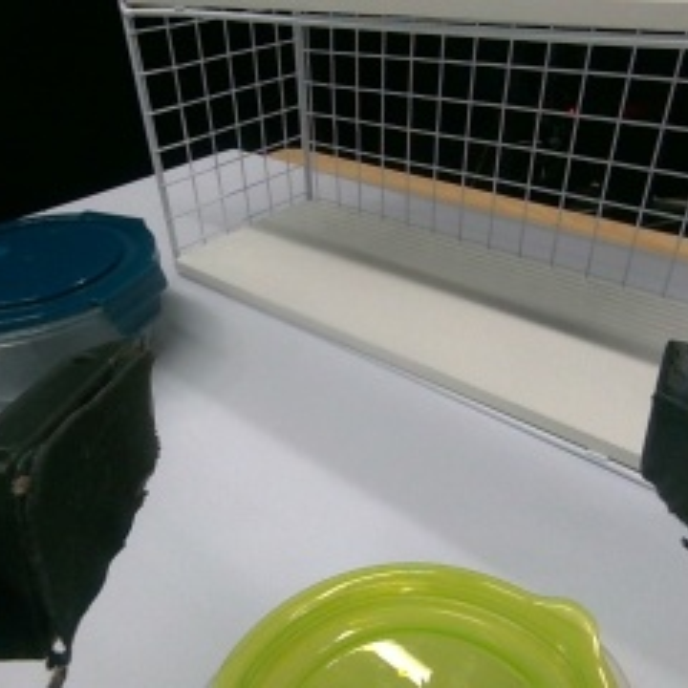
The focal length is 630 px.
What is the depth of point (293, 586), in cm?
25.4
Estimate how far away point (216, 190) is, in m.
0.66
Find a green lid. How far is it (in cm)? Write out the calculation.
Position in the image: (419, 632)
Edges: (256, 624), (594, 624)
Size in the image = 594 − 256 = 338 px
True size ≈ 8.6 cm
Distance = focal length × true size / size in the image = 630 × 8.6 / 338 = 16.0 cm
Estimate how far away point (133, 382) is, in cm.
8.6
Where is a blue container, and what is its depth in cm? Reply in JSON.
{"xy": [24, 282], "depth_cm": 34.7}
